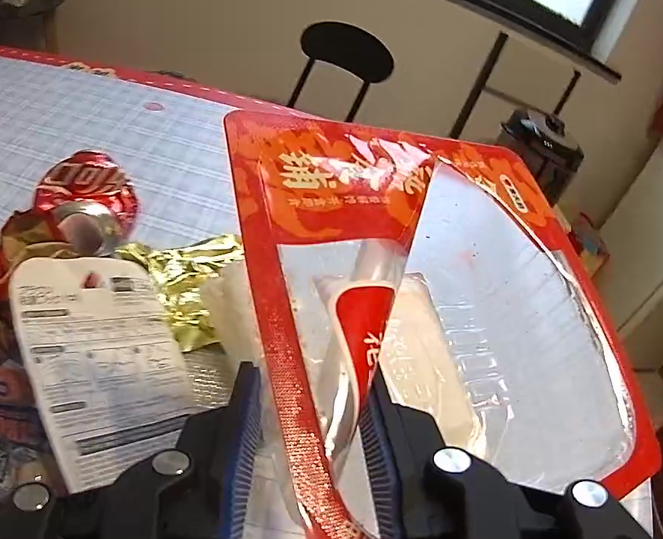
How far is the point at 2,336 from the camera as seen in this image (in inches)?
9.66

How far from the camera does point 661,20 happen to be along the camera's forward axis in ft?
3.96

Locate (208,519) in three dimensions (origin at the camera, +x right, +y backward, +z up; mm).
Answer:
(-19, -65, -41)

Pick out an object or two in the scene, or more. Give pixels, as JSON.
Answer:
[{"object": "red-rimmed clear food pouch", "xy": [439, 308]}]

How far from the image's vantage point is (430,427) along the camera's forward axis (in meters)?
0.09

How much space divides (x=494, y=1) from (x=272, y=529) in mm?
1624

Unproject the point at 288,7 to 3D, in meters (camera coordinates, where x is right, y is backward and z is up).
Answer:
(-0.120, -1.209, 0.778)

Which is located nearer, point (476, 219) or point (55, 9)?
point (476, 219)

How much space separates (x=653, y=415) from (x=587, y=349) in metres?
1.99

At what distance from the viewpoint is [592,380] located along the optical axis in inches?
5.11

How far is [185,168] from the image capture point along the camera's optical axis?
48.2 cm

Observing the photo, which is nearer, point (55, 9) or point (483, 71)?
point (55, 9)

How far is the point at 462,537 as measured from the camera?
6.0 cm

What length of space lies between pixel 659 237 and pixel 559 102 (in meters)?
0.63

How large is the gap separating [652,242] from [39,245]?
1.84m

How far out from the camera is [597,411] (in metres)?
0.12

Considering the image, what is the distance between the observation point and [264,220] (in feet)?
0.40

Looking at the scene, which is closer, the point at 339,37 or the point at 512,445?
the point at 512,445
